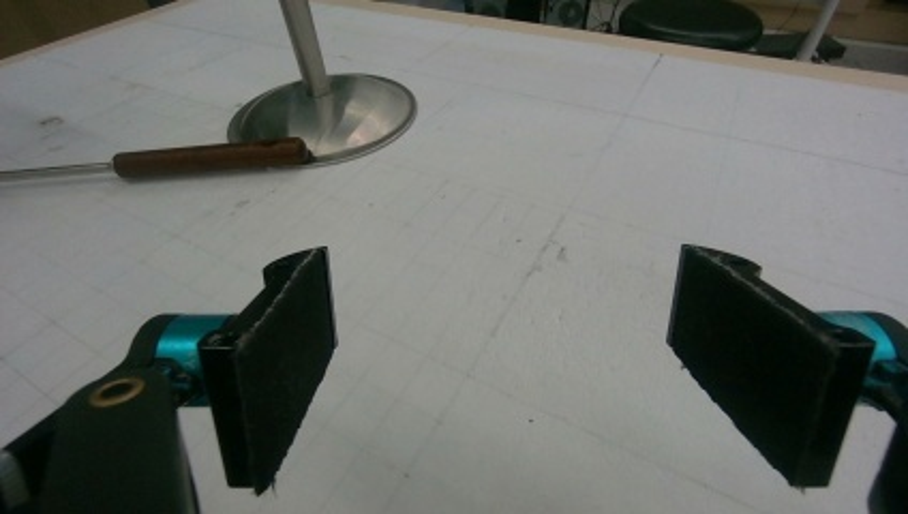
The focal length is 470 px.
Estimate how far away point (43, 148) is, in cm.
35.5
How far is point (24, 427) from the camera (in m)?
0.191
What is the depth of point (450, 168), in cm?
31.2
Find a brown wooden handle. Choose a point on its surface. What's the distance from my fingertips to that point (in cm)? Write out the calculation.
Where the fingertips would meet: at (490, 283), depth ~ 11.2 cm
Brown wooden handle: at (281, 153), depth ~ 30.9 cm
Ahead = object depth - fingertip depth = 30.9 - 11.2 = 19.7 cm
Right of the fingertips ~ -12.3 cm
Down from the fingertips ~ -7.5 cm
Straight-line distance = sqrt(ahead**2 + right**2 + down**2) = sqrt(19.7**2 + (-12.3)**2 + (-7.5)**2) = 24.4 cm
